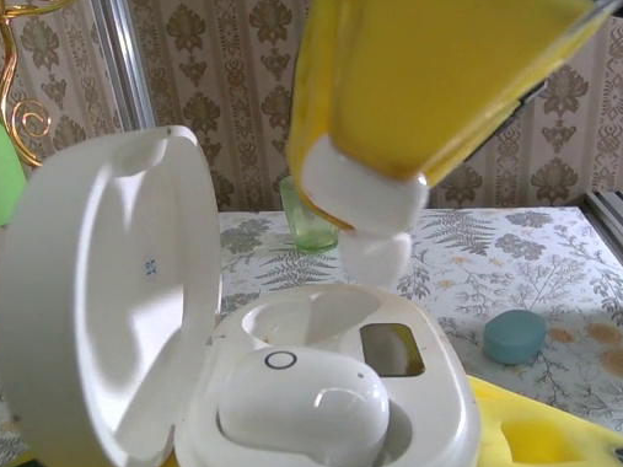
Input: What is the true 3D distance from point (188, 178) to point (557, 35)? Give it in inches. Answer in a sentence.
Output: The distance separating point (188, 178) and point (557, 35) is roughly 2.4 inches.
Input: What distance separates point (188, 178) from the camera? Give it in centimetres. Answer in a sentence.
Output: The distance from the camera to point (188, 178) is 8.5 centimetres.
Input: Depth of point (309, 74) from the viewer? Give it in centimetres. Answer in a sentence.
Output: The depth of point (309, 74) is 11.0 centimetres.
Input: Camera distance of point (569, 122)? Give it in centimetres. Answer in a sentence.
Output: The range from the camera to point (569, 122) is 68.6 centimetres.
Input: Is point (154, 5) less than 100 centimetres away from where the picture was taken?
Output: Yep
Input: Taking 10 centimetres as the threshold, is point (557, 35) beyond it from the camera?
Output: Nope
